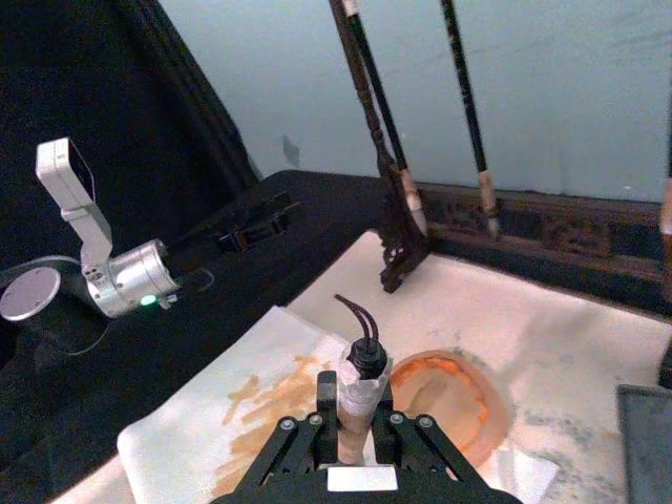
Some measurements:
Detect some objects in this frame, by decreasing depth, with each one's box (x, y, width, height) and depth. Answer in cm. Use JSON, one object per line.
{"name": "orange plate", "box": [391, 351, 120, 115], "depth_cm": 32.6}
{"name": "gray plastic tray", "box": [617, 384, 55, 120], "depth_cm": 22.3}

